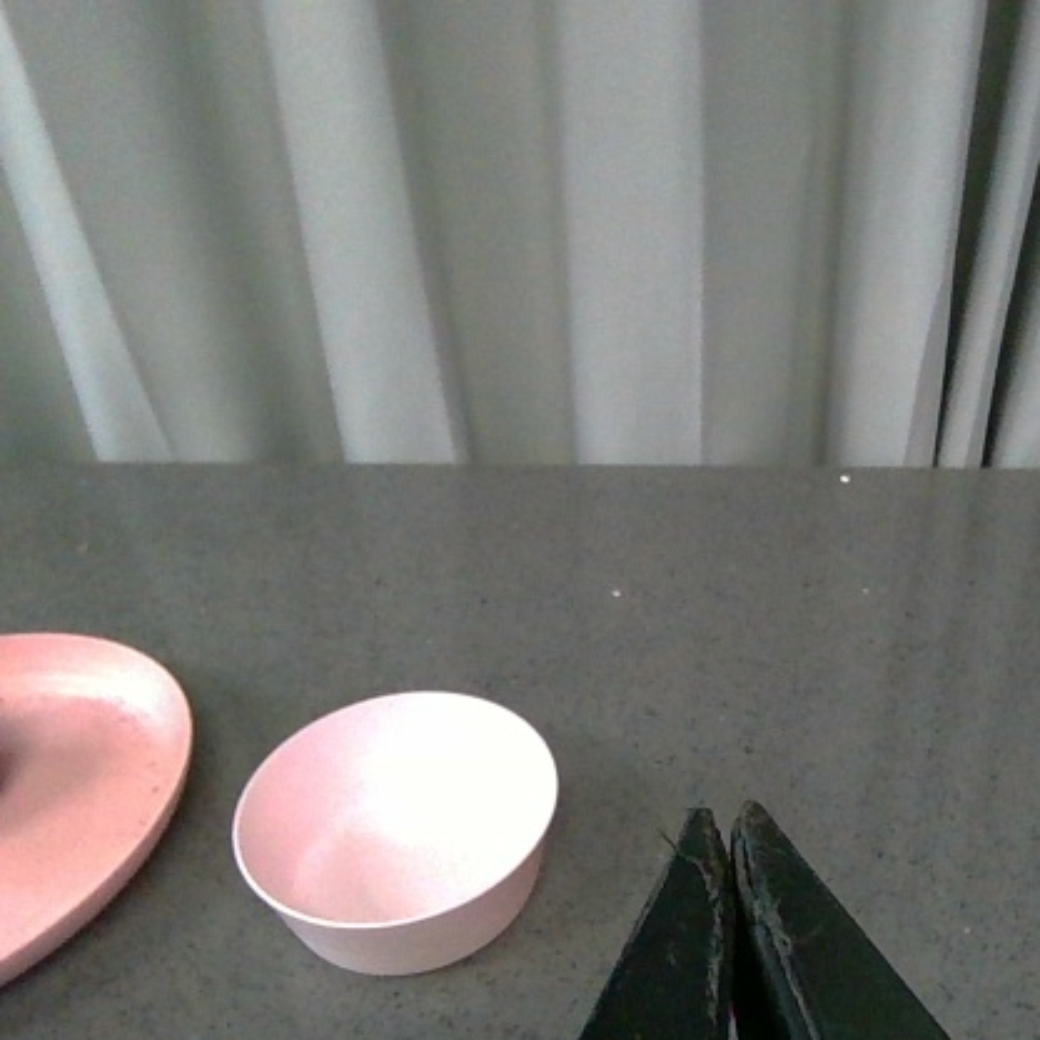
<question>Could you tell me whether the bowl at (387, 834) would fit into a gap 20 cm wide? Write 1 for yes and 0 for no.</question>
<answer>1</answer>
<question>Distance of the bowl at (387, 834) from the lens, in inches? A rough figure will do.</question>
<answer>16</answer>
